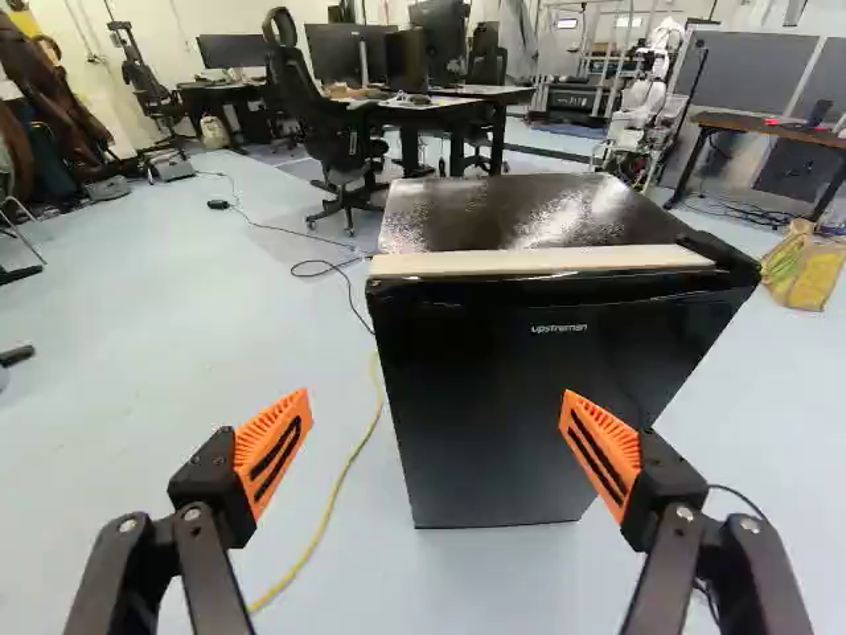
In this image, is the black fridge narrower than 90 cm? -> yes
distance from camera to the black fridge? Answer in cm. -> Judging by eye, the black fridge is 51.7 cm from the camera.
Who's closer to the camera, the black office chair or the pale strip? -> Of the two, the black office chair and the pale strip, the one nearest the camera is the pale strip.
